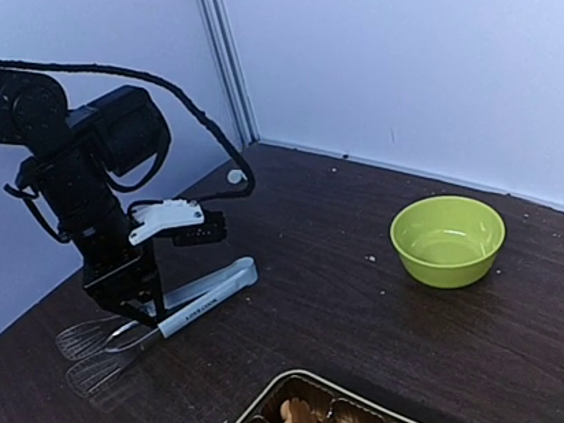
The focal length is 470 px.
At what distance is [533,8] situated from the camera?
419 millimetres

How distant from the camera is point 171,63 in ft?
2.384

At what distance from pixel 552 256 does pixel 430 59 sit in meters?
0.285

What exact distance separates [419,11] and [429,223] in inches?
10.40

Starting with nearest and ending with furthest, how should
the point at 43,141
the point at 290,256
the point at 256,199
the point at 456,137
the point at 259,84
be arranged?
1. the point at 43,141
2. the point at 290,256
3. the point at 456,137
4. the point at 256,199
5. the point at 259,84

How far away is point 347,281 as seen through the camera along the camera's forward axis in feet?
1.577

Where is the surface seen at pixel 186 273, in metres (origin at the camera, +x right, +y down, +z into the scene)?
(-0.117, 0.074, 0.559)

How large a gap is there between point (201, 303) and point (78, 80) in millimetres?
382

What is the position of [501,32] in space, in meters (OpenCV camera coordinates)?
(0.244, -0.208, 0.460)

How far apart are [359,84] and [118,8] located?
1.249 ft

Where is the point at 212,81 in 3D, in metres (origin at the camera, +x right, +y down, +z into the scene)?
(-0.124, -0.230, 0.797)

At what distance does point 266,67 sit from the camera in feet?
2.483

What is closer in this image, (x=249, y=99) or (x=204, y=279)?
(x=204, y=279)

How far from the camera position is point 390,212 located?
0.562m

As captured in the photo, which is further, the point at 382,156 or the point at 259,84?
the point at 259,84

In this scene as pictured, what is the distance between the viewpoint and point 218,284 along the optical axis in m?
0.495

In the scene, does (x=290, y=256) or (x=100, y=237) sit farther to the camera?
(x=290, y=256)

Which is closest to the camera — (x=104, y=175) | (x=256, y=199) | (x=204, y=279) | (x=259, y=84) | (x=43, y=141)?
(x=43, y=141)

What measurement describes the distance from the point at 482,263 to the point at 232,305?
0.858 feet

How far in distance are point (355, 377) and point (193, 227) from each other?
202 millimetres

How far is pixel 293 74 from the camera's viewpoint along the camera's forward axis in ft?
2.369

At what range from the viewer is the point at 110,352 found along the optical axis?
0.473 metres

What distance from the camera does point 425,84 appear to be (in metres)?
0.571
